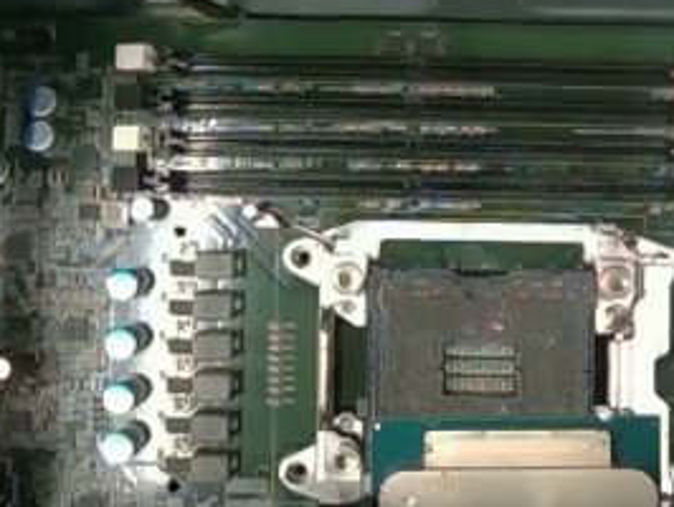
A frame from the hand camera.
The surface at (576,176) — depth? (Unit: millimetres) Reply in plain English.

Seen from the camera, the surface at (576,176) lies at a depth of 259 mm.

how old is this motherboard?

can't tell from the photo

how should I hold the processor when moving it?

by its edges, don't touch the contacts

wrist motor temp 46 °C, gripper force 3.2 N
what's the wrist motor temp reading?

46 °C

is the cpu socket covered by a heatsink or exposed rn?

exposed, no heatsink on it

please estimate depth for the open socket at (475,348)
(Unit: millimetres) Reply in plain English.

The depth at the open socket at (475,348) is 262 mm.

